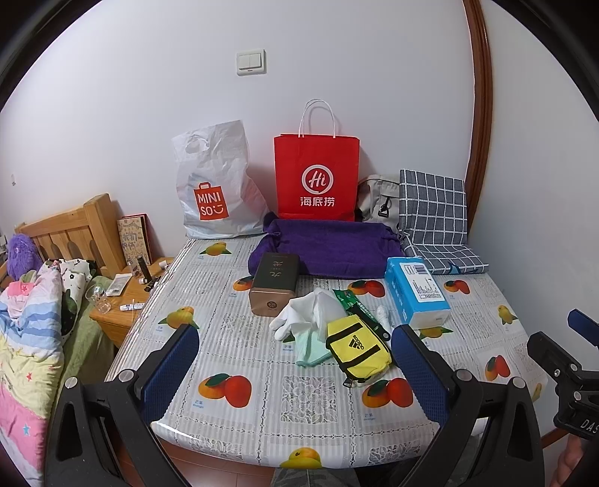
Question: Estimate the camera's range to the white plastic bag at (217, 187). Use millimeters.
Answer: 521 mm

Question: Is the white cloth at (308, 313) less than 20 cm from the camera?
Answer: nope

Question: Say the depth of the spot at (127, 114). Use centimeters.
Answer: 54.5 cm

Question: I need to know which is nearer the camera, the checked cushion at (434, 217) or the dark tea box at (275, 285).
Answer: the dark tea box

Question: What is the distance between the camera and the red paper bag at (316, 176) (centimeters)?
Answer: 59.1 cm

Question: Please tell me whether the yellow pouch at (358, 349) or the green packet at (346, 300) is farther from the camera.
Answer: the green packet

